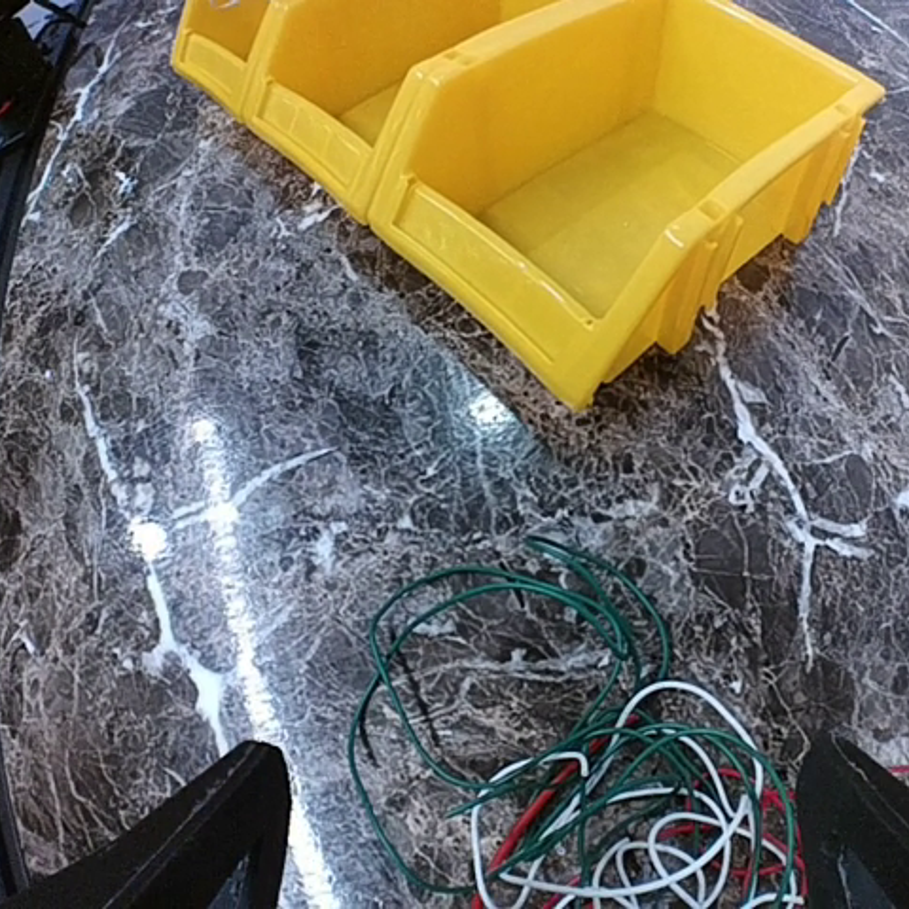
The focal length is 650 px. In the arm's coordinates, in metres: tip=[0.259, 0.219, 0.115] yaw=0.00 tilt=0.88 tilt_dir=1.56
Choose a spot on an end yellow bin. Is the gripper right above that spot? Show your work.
End yellow bin: at (593, 160)
Where the gripper would land: (541, 762)
Offset right in the image ≈ 0.026 m
Offset up in the image ≈ 0.257 m
Image right, in the arm's axes = (cos(yaw), sin(yaw)) = (cos(0.00), sin(0.00)) = (1.000, 0.000)
Image up, in the arm's axes = (-sin(yaw), cos(yaw)) = (0.000, 1.000)
Move = offset right * image right + offset up * image up = 0.026 * (1.000, 0.000) + 0.257 * (0.000, 1.000) = (0.026, 0.257) m
Goal = tip + move = (0.259, 0.219) + (0.026, 0.257) = (0.285, 0.476) m
Length of the move = sqrt(0.026^2 + 0.257^2) = 0.258 m
Lined up (within 0.02 m)? 0.258 >= 0.02, so no
